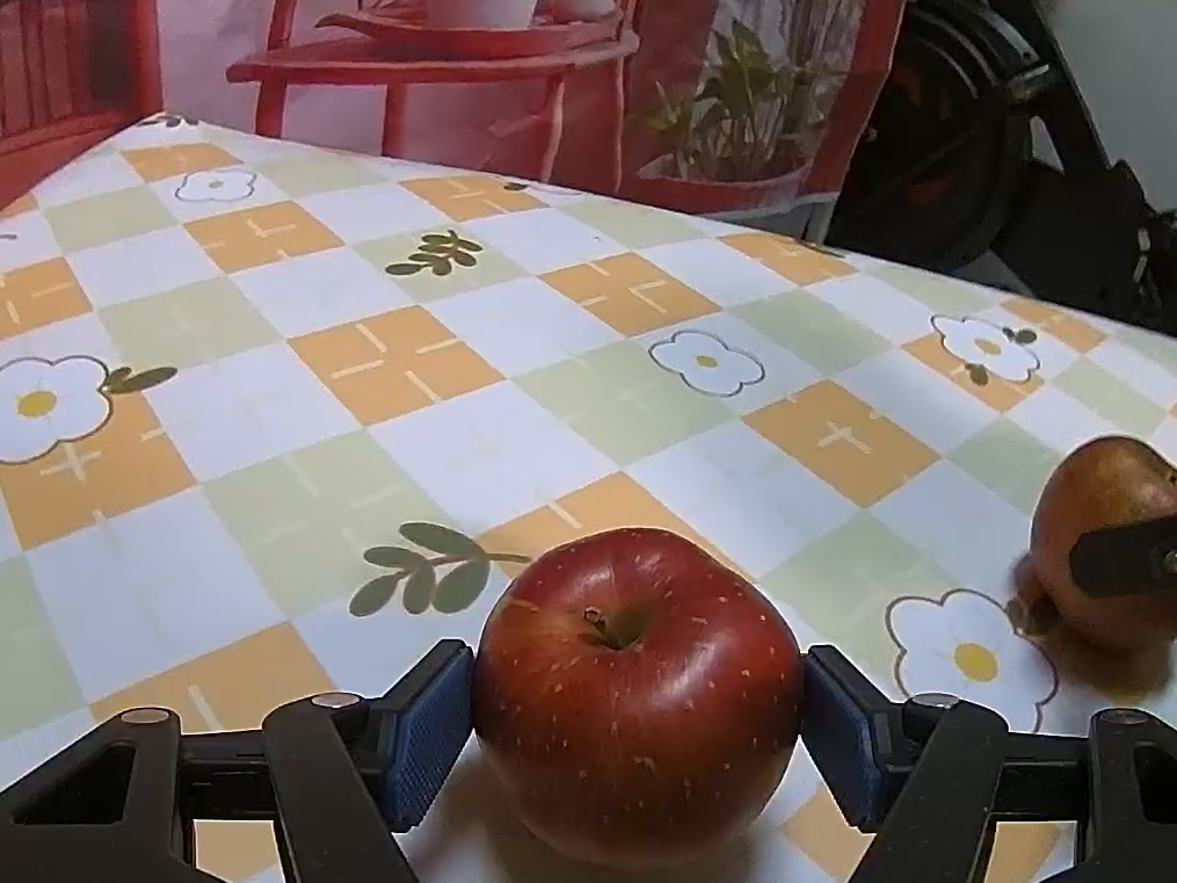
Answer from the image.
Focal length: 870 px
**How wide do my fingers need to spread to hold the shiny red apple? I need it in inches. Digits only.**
2.2

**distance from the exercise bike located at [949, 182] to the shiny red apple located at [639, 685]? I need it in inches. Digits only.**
52.4

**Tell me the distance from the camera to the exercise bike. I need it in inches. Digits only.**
50.0

